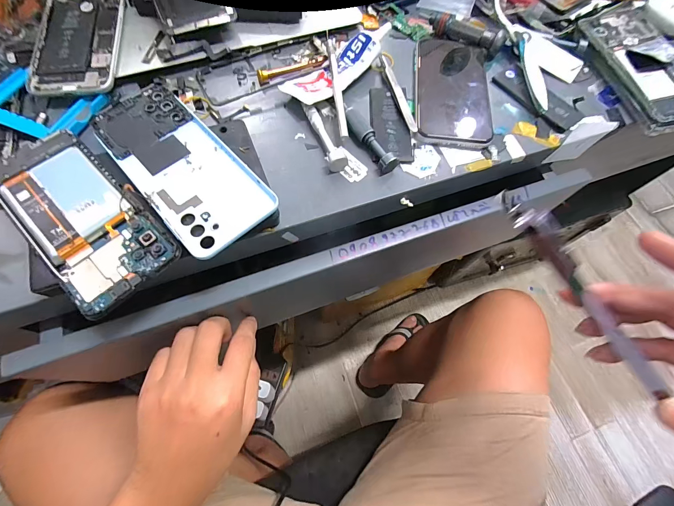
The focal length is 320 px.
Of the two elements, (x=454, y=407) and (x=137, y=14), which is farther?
(x=454, y=407)

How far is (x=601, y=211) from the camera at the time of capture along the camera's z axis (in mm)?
810

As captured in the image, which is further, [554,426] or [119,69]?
[554,426]

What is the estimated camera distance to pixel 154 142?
266mm

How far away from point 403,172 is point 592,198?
2.490 ft

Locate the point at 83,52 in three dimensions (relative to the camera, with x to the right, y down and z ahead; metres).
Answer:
(-0.245, -0.194, 0.299)

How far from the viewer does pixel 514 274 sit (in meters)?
1.09

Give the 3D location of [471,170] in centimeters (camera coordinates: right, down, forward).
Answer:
(12.9, -7.9, 30.6)

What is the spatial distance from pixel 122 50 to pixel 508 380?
581 millimetres

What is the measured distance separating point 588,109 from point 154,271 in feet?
1.46

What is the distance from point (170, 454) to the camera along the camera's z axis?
23.6 centimetres

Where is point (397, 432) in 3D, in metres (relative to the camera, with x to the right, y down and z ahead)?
(0.087, 0.257, 0.460)

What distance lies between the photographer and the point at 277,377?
64.6 cm

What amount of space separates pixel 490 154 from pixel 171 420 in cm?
36.0

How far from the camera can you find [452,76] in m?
0.34

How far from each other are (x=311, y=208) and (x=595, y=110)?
32.4 centimetres

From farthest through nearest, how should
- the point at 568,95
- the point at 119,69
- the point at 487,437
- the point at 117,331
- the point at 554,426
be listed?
the point at 554,426
the point at 487,437
the point at 568,95
the point at 119,69
the point at 117,331

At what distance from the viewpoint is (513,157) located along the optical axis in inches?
12.46

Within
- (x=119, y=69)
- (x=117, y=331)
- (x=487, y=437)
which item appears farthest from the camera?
(x=487, y=437)

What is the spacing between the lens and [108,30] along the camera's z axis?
314 mm

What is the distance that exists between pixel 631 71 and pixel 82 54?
1.841 ft

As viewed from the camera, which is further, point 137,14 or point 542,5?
point 542,5

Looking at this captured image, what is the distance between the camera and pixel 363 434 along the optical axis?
511mm
